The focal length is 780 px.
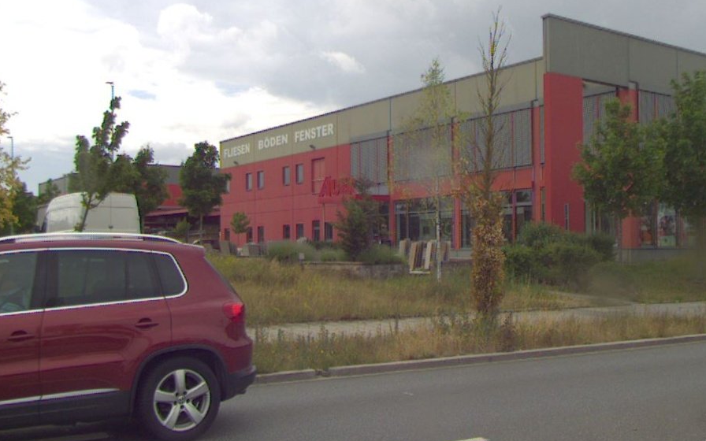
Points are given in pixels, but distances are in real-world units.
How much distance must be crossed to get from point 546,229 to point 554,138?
6999 mm

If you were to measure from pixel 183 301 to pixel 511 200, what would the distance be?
1640 inches

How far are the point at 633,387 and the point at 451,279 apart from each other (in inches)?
569

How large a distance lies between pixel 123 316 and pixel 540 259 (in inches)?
966

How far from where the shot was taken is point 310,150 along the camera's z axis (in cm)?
6396

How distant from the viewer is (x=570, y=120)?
123 feet

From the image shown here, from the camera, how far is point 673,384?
836cm

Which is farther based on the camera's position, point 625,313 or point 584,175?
point 584,175

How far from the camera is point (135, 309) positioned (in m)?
6.07

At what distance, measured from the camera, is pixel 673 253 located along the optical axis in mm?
36031

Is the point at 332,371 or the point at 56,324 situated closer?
the point at 56,324

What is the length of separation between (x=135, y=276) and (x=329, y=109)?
56047mm

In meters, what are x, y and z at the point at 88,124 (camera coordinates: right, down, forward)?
(-7.08, -2.47, 20.70)

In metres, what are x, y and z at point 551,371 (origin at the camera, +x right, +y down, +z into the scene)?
(2.48, 1.81, 9.70)

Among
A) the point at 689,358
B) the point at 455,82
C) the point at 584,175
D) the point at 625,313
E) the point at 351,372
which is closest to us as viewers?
the point at 351,372

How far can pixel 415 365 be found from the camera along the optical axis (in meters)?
10.5

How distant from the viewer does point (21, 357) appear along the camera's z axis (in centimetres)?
562

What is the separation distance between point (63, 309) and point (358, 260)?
24.3m

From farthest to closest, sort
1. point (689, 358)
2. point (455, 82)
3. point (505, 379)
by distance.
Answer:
point (455, 82) → point (689, 358) → point (505, 379)

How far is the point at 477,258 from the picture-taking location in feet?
44.2

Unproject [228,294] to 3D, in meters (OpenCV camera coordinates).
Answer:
(-1.06, 0.61, 6.56)

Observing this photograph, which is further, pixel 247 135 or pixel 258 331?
pixel 247 135

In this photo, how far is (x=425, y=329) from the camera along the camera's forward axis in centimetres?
1313
